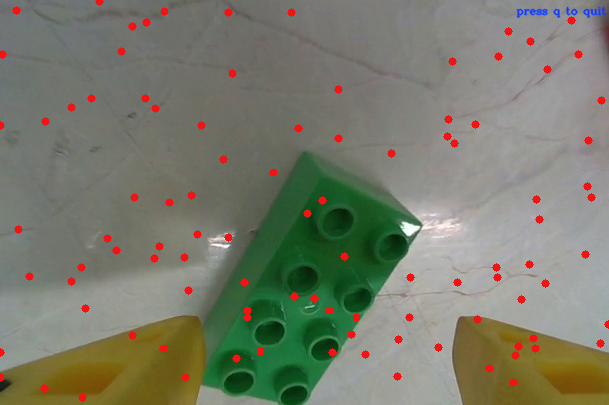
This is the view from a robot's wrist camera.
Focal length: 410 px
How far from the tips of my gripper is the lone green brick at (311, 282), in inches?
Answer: About 0.5 in from the lone green brick at (311, 282).
